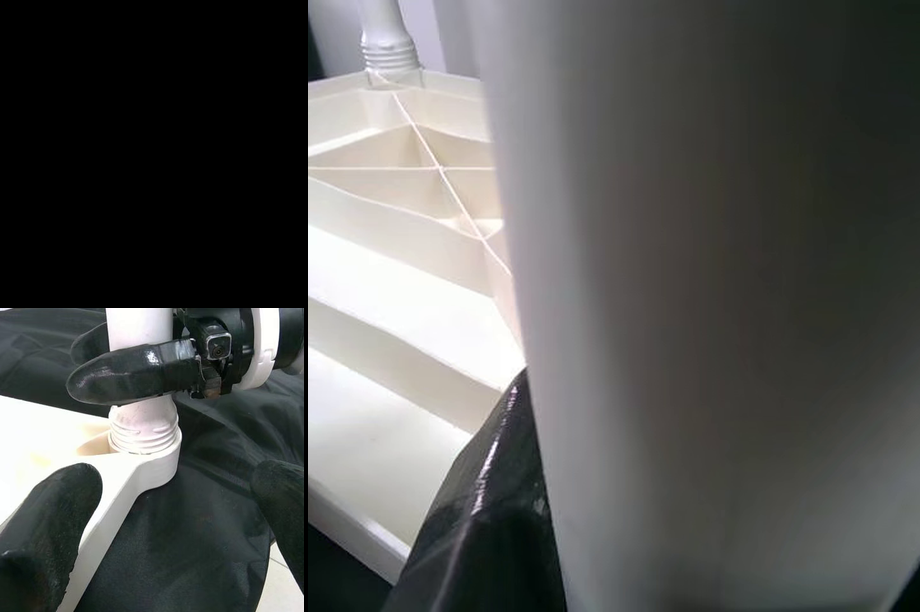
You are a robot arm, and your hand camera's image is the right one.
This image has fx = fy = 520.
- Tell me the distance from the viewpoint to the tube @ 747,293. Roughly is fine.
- 4 cm
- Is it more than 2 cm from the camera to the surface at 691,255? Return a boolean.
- true
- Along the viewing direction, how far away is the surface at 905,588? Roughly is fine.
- 6 cm
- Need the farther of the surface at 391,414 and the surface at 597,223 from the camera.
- the surface at 391,414
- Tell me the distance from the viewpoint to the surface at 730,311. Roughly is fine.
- 5 cm
